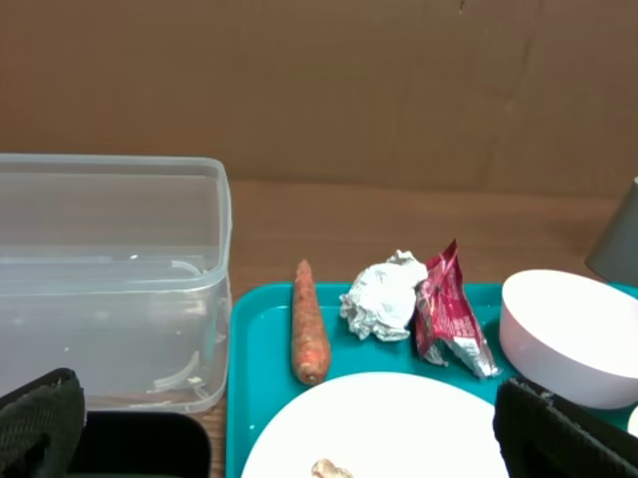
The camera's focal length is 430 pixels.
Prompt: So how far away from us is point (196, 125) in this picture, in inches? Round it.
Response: The camera is separated from point (196, 125) by 22 in.

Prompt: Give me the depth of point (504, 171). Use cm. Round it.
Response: From where the picture was taken, point (504, 171) is about 65 cm away.

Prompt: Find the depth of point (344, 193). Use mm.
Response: In this image, the depth of point (344, 193) is roughly 603 mm.

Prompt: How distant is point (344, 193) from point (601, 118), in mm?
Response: From point (601, 118) to point (344, 193) it is 370 mm.

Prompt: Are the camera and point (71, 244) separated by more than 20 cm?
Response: yes

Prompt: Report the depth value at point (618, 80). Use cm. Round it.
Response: The estimated depth of point (618, 80) from the camera is 59 cm.

